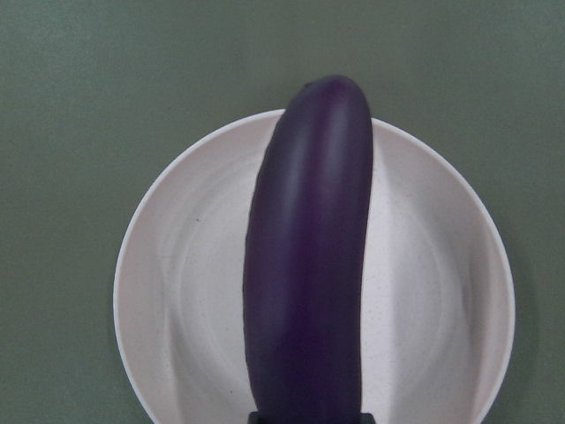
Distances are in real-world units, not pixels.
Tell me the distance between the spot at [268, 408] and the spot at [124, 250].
4.3 inches.
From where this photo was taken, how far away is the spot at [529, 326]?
8.9 inches.
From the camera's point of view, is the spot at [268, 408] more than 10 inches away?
No.
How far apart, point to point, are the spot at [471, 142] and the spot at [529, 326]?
4.2 inches.
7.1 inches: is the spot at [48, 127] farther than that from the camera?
Yes.
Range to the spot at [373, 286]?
8.9 inches.
